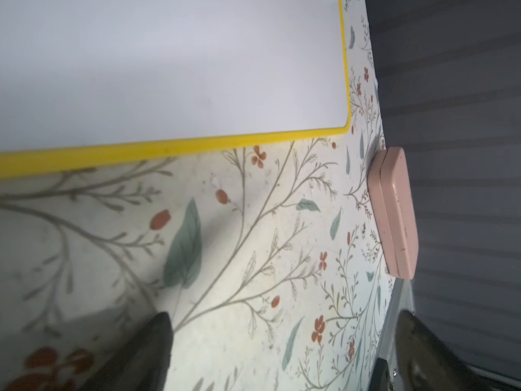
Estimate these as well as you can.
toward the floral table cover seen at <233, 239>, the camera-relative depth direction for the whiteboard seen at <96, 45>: farther
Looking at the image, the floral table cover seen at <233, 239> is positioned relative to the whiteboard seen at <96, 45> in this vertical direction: down.
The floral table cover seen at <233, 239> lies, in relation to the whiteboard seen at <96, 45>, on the right side of it in the image.
